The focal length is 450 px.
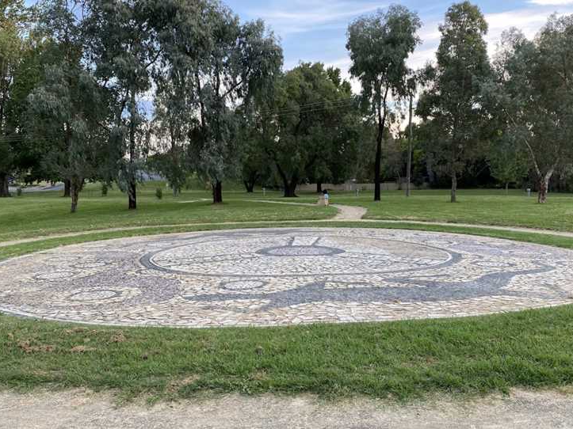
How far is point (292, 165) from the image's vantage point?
4385cm

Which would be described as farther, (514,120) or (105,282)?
(514,120)

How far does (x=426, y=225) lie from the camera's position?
1565 centimetres

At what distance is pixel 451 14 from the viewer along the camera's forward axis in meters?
30.9

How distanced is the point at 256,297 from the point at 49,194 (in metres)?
57.1

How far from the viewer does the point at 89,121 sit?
83.6 ft

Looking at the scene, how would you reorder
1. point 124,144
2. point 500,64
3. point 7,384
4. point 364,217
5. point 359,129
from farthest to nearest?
point 359,129 > point 500,64 > point 124,144 > point 364,217 > point 7,384

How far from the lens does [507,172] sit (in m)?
52.7

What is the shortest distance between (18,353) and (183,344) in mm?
1570

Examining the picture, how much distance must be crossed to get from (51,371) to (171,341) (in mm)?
1061

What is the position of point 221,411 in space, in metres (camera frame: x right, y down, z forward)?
(-0.47, 1.42, 3.29)

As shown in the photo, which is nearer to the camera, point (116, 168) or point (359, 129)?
point (116, 168)

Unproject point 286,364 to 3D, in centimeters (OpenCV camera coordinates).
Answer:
(0, 130, 393)

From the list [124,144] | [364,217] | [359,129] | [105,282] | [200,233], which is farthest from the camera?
[359,129]

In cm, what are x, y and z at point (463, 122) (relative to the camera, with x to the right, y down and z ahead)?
(1222, -638, 3103)

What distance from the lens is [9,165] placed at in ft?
159

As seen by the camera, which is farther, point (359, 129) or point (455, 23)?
point (359, 129)

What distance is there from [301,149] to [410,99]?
1290 cm

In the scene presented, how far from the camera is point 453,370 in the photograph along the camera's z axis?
373 cm

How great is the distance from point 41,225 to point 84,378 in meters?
18.5

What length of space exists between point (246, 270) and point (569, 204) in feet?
78.6

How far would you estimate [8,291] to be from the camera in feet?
23.6

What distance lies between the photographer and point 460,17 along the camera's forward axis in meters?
30.7
